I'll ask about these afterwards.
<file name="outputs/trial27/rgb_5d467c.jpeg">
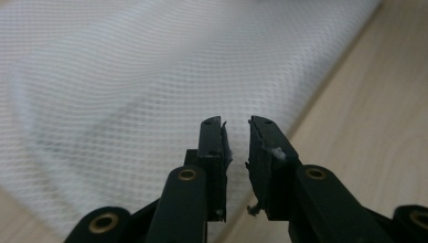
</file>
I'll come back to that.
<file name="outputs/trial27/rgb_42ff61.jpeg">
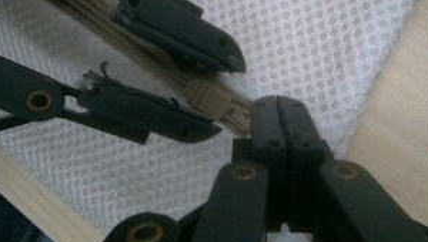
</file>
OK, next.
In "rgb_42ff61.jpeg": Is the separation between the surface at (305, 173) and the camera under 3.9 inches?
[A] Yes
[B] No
[A]
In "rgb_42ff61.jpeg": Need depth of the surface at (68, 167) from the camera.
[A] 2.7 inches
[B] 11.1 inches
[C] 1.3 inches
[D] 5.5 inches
[D]
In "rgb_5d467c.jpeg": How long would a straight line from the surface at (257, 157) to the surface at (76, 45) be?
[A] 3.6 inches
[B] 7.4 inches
[B]
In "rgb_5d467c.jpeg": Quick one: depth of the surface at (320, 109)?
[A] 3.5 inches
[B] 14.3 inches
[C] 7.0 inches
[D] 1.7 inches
[C]
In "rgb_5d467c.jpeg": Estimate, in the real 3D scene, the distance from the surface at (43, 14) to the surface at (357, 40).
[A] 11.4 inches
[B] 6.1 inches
[A]
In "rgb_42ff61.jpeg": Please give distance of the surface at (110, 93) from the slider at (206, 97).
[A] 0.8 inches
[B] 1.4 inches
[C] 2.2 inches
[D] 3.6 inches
[B]
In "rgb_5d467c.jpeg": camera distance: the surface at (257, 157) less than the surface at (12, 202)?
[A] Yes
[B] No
[A]
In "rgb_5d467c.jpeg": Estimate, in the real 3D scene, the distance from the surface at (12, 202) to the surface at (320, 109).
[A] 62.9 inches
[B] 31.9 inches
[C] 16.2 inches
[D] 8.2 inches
[D]
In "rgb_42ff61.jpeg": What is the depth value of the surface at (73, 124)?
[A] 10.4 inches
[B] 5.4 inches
[B]
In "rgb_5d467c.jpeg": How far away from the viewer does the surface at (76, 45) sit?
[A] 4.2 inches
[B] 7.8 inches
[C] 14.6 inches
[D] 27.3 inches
[B]
